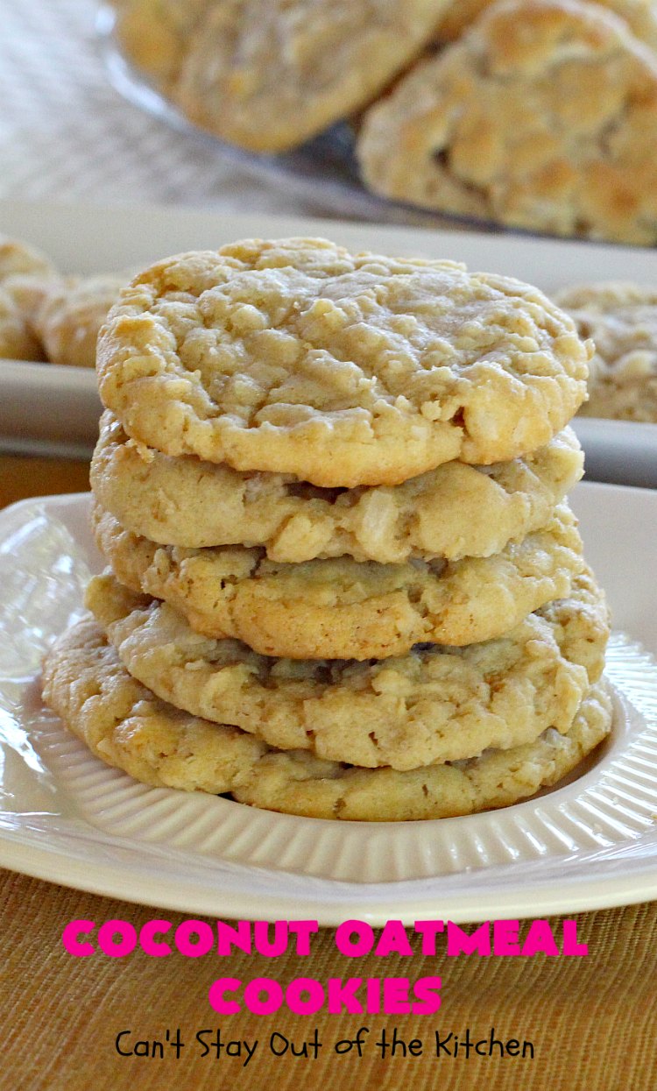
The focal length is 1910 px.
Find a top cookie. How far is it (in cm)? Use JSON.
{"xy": [337, 361], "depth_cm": 26.5}
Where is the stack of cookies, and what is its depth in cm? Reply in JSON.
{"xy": [336, 535], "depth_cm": 26.2}
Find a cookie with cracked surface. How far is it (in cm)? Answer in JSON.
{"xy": [287, 774], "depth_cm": 27.0}
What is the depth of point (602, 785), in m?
0.270
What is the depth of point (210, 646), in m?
0.278
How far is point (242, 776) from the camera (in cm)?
27.0
